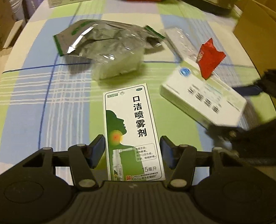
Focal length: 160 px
camera depth of the silver foil pouch at (102, 38) - 217 mm.
depth at the checked counter at (31, 97) - 205 mm.
the green-and-white spray box at (133, 132) depth value - 144 mm.
the spot at (258, 52) depth from viewpoint - 273 mm.
the spot at (231, 53) depth value - 303 mm.
